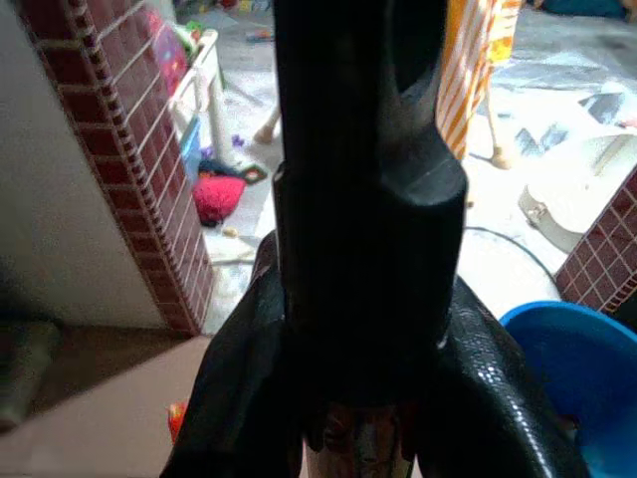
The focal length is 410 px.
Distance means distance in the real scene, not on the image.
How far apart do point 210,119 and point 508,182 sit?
91.7 cm

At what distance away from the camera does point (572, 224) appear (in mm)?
1065

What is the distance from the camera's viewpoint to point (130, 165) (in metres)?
0.551

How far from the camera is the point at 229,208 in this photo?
1.118 m

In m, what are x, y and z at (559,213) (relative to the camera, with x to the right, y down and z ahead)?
(0.639, -0.068, 1.095)

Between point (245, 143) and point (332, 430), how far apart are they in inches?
55.05

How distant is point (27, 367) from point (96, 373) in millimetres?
121

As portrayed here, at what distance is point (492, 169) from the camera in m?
1.292

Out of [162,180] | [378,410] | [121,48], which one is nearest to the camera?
[378,410]

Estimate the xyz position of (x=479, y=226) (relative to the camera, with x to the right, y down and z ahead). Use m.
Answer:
(0.431, -0.034, 1.123)

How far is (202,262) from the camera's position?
886 mm

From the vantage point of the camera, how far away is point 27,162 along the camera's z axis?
55.6 centimetres

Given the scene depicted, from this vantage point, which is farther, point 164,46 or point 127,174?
point 164,46

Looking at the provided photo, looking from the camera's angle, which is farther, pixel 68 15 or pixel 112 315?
pixel 112 315

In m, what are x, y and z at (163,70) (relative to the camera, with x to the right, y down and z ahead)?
(-0.310, -0.327, 0.783)

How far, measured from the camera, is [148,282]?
750 millimetres

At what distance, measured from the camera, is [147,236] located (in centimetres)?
65.4

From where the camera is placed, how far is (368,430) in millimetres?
67

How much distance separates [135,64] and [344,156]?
23.25 inches

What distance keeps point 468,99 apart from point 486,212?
0.334 metres

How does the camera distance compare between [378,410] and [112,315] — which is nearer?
[378,410]

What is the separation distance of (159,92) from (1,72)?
0.205 meters

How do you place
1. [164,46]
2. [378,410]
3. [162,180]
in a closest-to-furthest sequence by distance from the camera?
[378,410] → [162,180] → [164,46]
